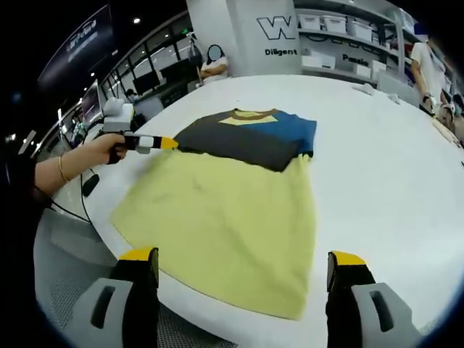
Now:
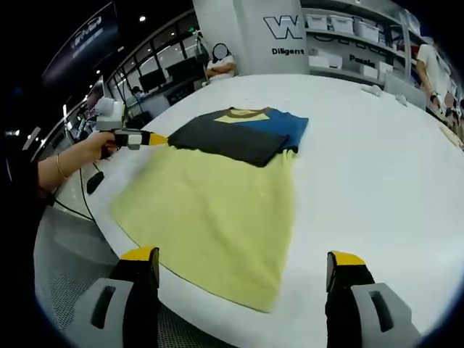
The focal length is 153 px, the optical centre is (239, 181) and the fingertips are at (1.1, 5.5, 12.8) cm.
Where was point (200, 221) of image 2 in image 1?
[212, 228]
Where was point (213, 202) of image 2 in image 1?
[226, 209]
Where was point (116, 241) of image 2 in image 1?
[116, 245]
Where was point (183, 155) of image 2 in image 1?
[191, 159]
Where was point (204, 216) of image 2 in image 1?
[216, 223]
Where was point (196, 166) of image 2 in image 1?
[206, 170]
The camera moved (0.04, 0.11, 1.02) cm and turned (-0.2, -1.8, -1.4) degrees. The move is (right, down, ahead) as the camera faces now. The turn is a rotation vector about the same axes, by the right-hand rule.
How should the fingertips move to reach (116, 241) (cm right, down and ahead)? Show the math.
Same point in image 1: (116, 245)
Lens distortion: too large to triangulate
Estimated depth ≈ 19.7 cm
Right of the camera ≈ -22.8 cm
Down from the camera ≈ 11.2 cm
Offset = (right, down, depth) − fingertips = (-22.8, 11.2, 19.7) − (1.1, 5.5, 12.8) = (-23.9, 5.7, 6.9) cm
Between the fingers? no
